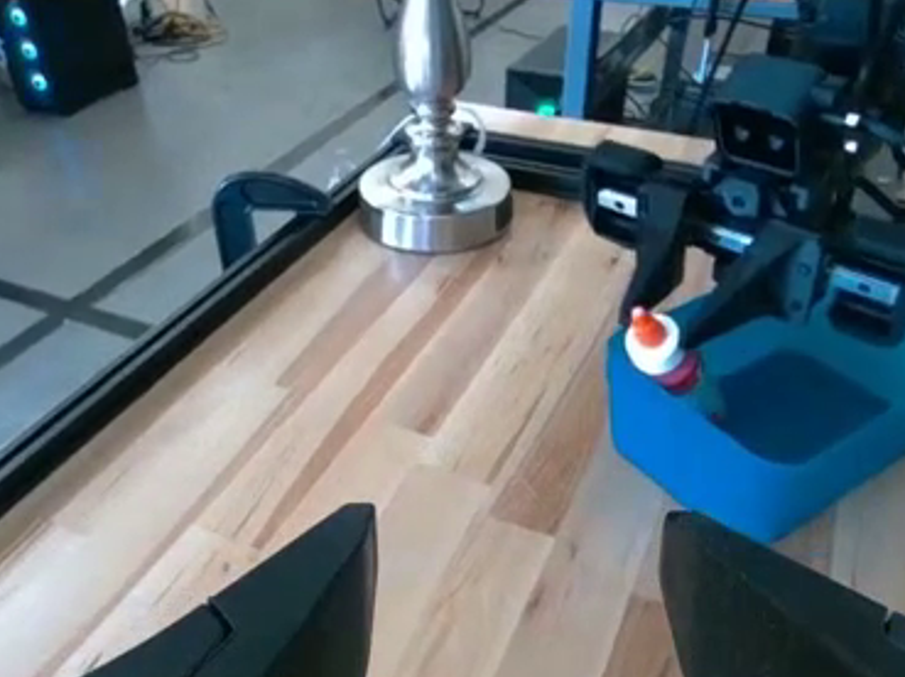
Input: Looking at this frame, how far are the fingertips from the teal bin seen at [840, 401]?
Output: 0.450 metres
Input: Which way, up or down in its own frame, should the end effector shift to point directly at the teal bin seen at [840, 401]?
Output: down
